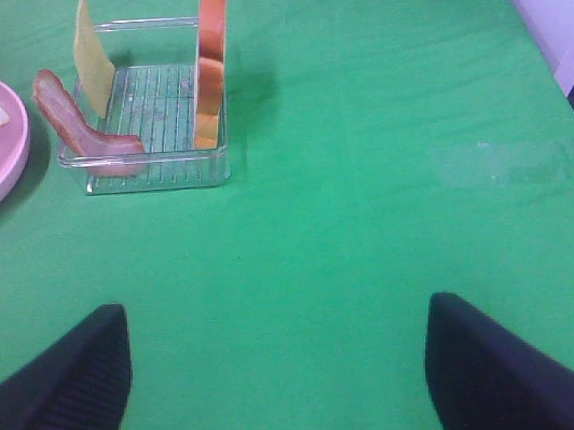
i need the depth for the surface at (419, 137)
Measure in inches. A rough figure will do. 19
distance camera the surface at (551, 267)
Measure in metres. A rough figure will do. 0.41
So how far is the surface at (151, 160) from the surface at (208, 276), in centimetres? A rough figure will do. 11
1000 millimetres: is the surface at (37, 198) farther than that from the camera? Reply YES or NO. NO.
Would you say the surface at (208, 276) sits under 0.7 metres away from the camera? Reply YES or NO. YES.
